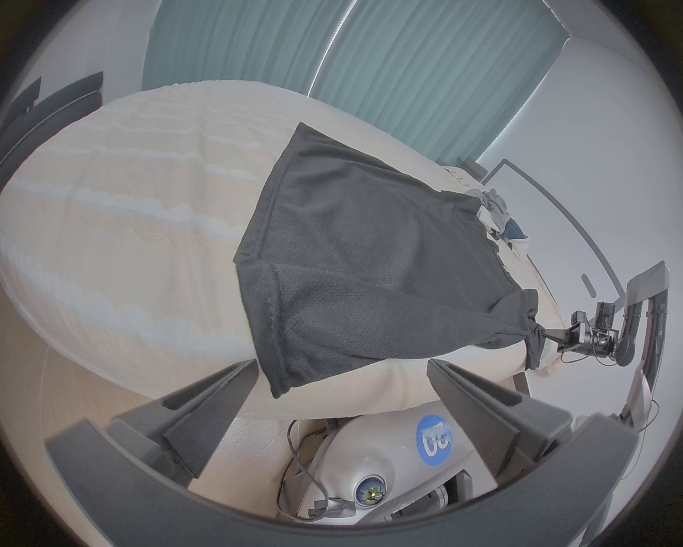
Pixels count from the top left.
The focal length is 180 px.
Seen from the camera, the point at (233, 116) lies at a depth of 23.7 cm.
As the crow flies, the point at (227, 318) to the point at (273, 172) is 15.6 cm.
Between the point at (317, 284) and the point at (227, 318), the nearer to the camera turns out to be the point at (227, 318).
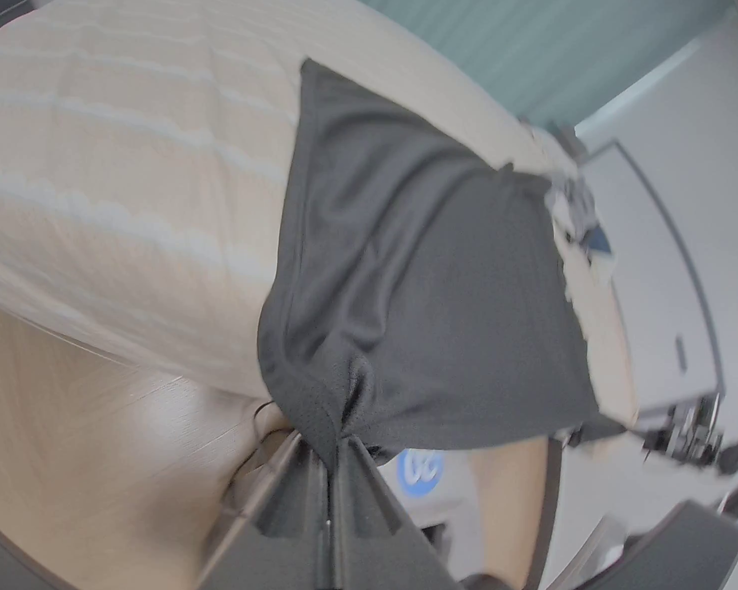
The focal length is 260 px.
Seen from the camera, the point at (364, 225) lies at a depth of 19.3 cm.
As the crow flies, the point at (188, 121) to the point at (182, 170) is 5.0 cm.
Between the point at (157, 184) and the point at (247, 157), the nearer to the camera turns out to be the point at (157, 184).
